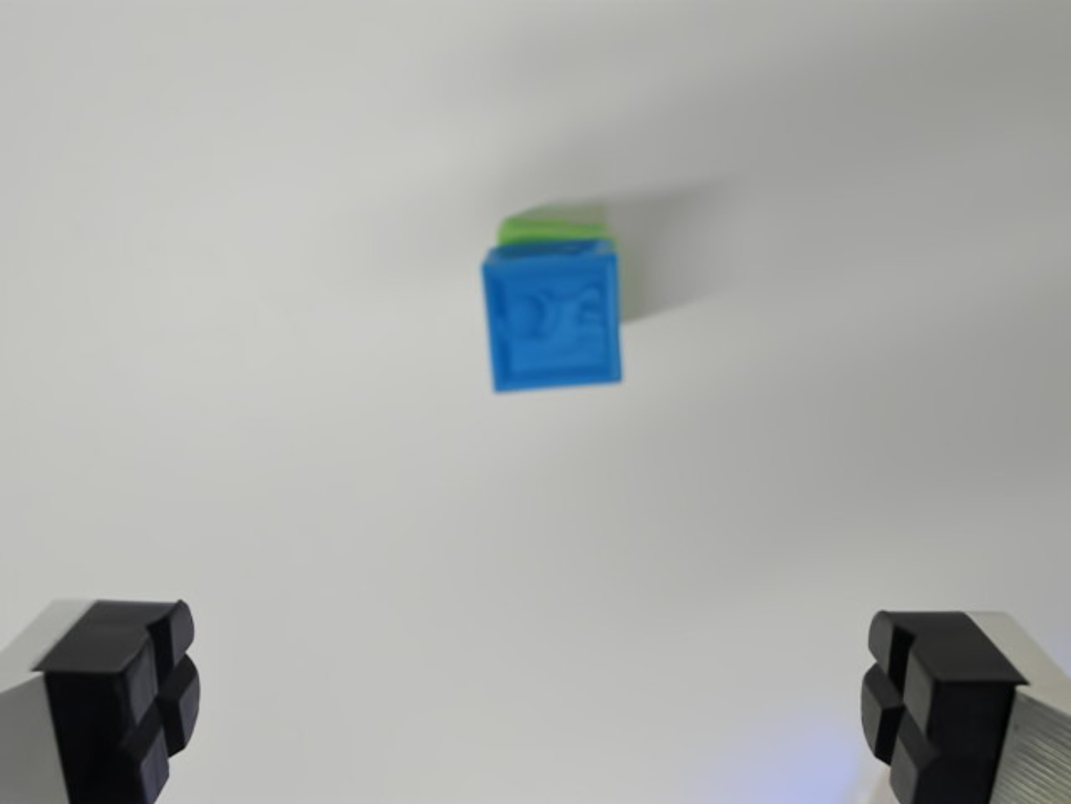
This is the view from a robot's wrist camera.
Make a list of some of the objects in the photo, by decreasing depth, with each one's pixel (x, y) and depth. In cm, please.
green toy block: [521, 228]; 40.6 cm
blue toy block: [553, 309]; 34.0 cm

